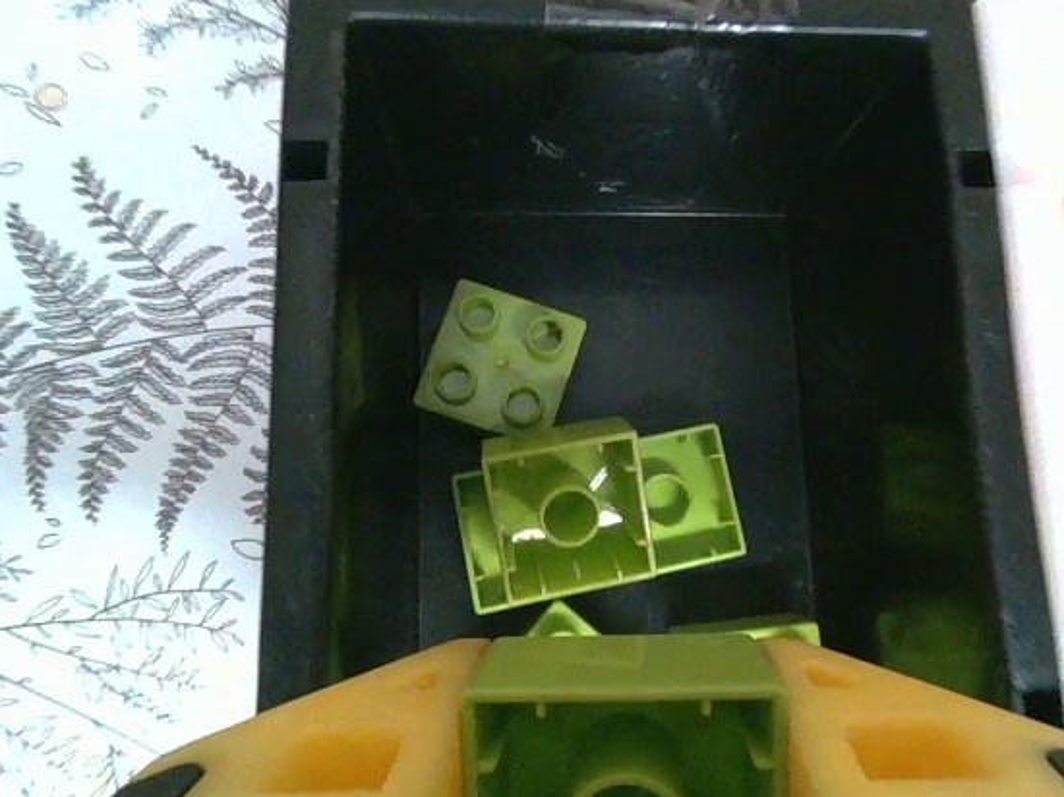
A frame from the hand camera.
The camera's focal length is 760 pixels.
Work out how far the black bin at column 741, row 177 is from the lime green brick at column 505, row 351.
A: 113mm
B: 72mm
B
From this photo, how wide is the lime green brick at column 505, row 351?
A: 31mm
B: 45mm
A
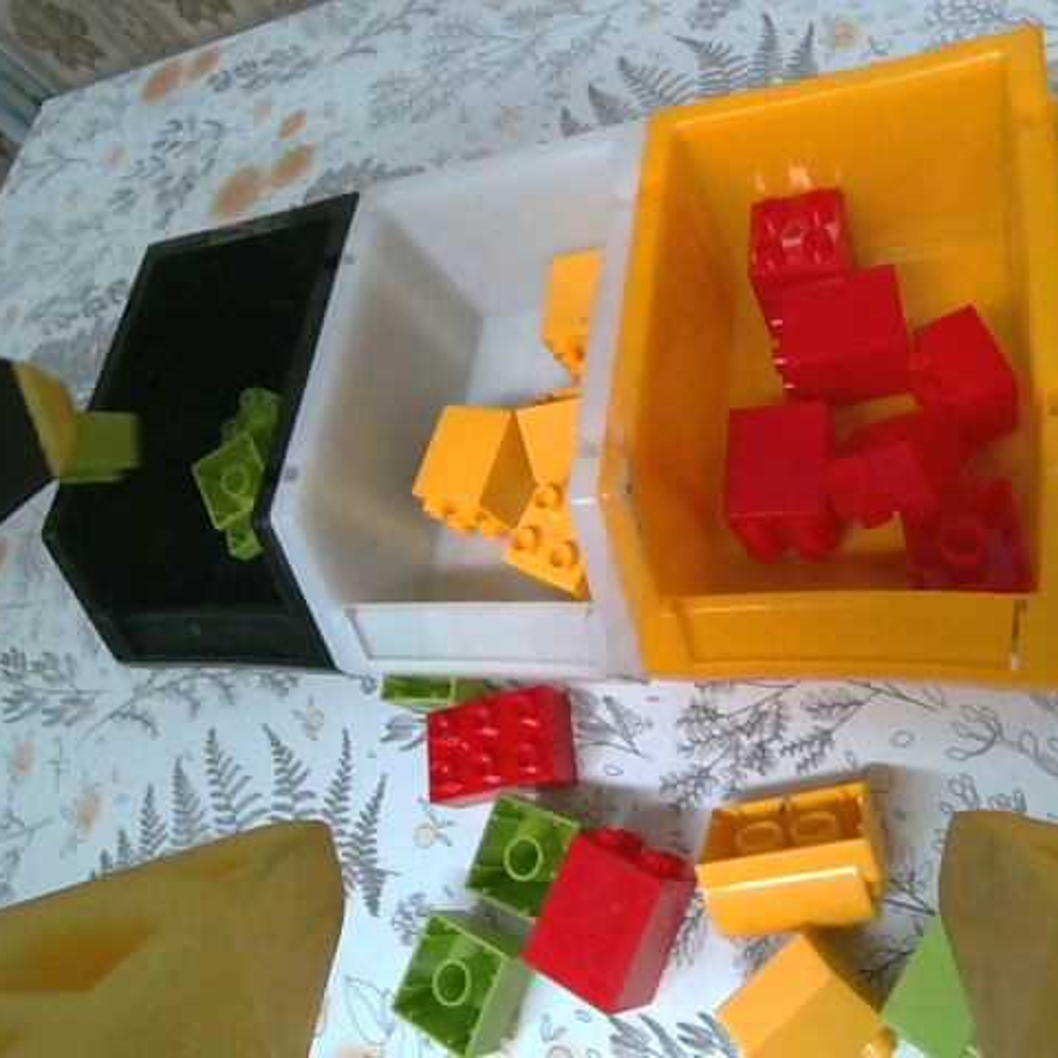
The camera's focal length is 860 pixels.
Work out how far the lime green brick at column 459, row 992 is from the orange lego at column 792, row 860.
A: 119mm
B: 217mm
A
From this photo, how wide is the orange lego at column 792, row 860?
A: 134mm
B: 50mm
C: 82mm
B
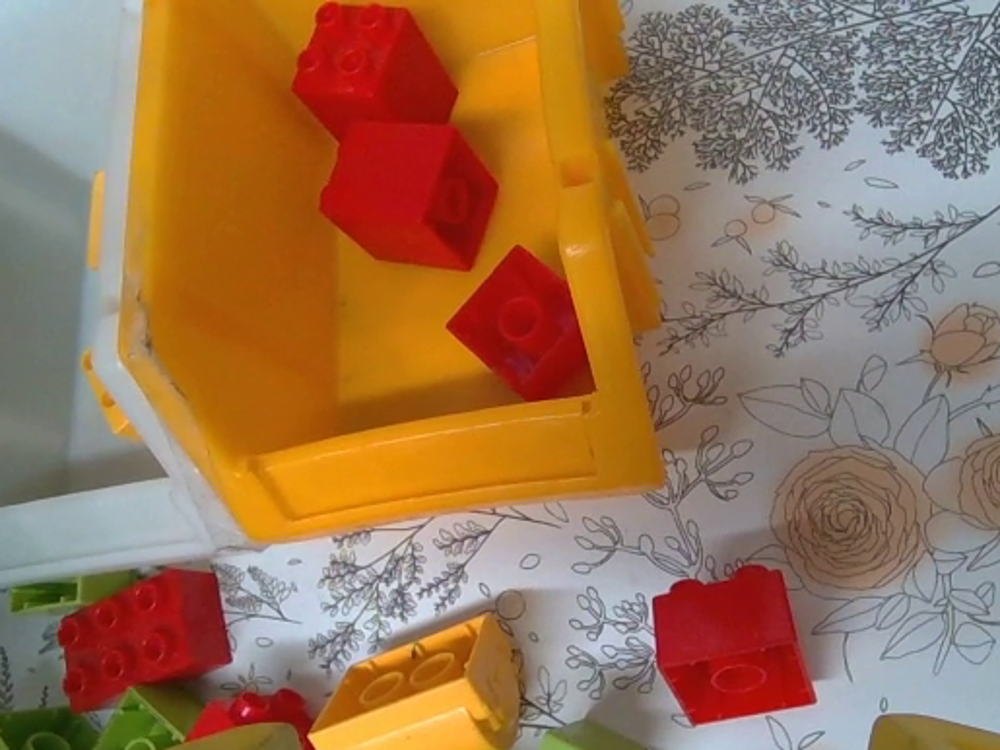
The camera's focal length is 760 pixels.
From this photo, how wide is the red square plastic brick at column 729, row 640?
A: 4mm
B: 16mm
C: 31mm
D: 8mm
C
